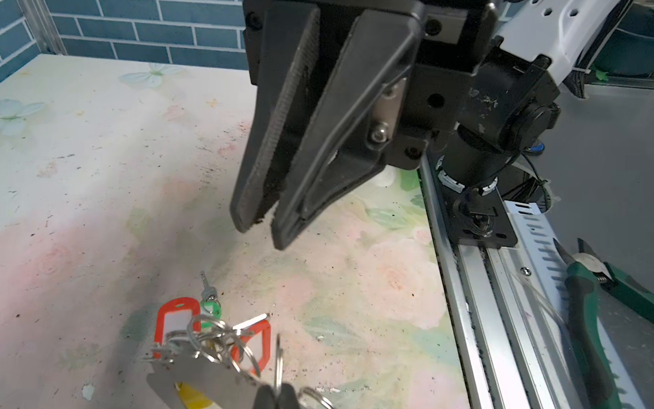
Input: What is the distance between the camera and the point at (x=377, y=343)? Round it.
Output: 12 inches.
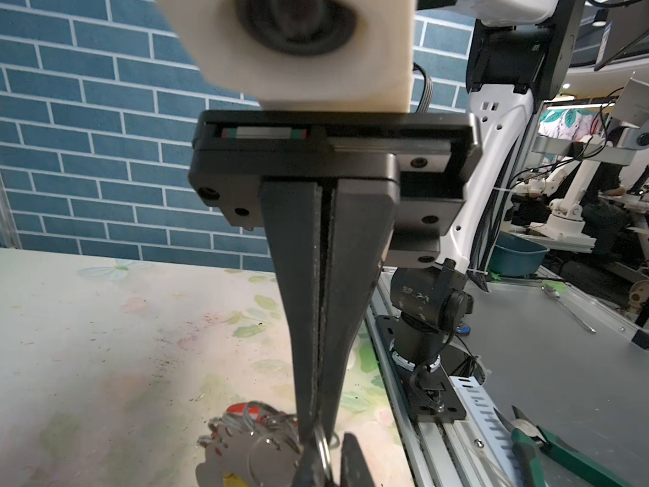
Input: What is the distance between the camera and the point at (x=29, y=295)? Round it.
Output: 19 inches.
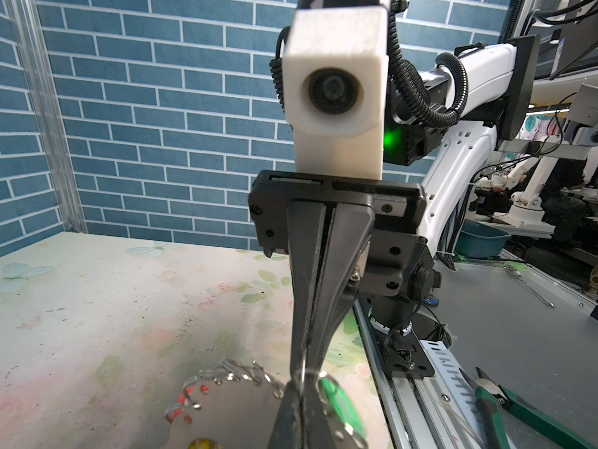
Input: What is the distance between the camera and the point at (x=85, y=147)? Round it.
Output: 25 inches.
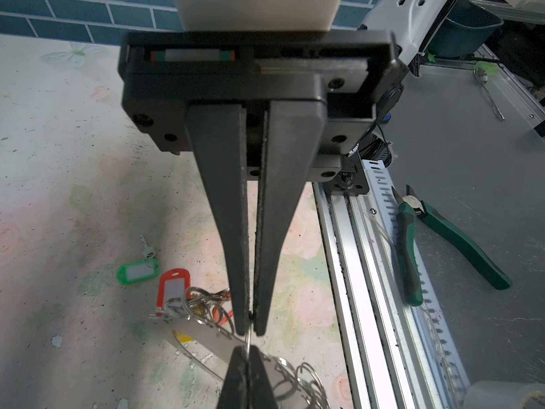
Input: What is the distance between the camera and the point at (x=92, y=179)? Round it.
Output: 12 inches.
